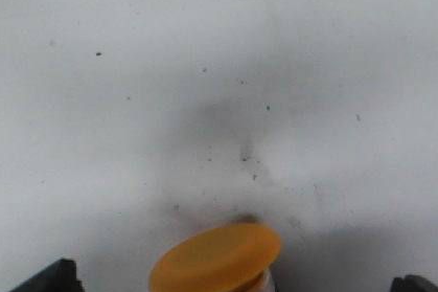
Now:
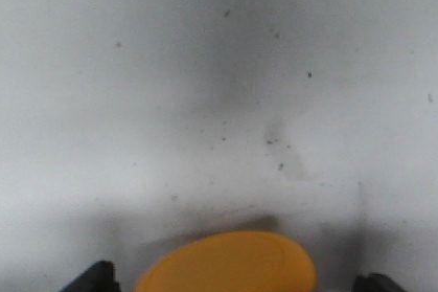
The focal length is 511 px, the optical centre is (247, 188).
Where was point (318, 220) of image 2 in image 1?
[286, 216]
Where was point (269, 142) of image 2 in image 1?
[243, 160]
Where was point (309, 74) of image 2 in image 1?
[268, 108]
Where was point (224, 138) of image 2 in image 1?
[210, 159]
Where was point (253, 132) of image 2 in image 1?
[231, 153]
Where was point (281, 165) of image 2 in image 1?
[255, 176]
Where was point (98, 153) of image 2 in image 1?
[118, 177]
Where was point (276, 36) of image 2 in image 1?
[241, 82]
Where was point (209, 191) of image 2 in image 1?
[202, 199]
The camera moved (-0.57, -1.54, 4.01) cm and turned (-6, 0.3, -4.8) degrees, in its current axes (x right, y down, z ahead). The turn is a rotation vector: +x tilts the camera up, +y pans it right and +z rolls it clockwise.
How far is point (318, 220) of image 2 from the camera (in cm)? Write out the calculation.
Match in image 1: (286, 216)
Lens distortion: small
Corrected for the turn = (286, 216) rotated by (6, -0.3, 4.8) degrees = (283, 166)
Shift in y = 166 - 220 = -54 px
Pixels from centre = 166 - 188 = -22 px
Depth = (focal length * move down - pixels from centre * move ahead) / shift = (511 * (-1.54) - (-22) * 4.01) / (-54) = (-786.94 - (-88.22)) / (-54) = -698.72 / (-54) = 12.9 cm
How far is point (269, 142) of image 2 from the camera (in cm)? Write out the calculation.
Match in image 1: (243, 160)
Lens distortion: small
Corrected for the turn = (243, 160) rotated by (6, -0.3, 4.8) degrees = (245, 106)
Shift in y = 106 - 142 = -36 px
Pixels from centre = 106 - 188 = -82 px
Depth = (focal length * move down - pixels from centre * move ahead) / shift = (511 * (-1.54) - (-82) * 4.01) / (-36) = (-786.94 - (-328.82)) / (-36) = -458.12 / (-36) = 12.7 cm
